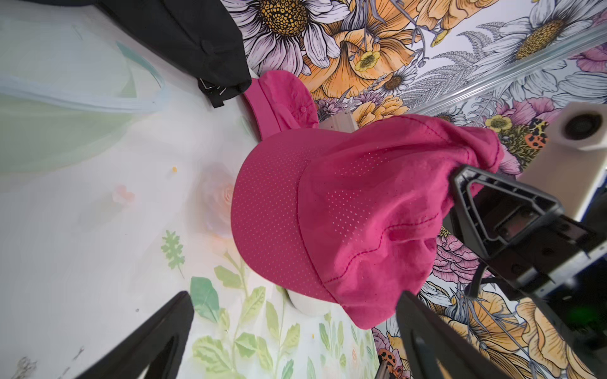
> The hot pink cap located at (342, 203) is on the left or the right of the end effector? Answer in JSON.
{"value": "right"}
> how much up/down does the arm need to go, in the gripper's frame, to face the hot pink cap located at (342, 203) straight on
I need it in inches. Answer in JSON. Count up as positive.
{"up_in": 0.1}
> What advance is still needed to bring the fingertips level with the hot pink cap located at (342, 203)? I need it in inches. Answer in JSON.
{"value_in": 3.0}
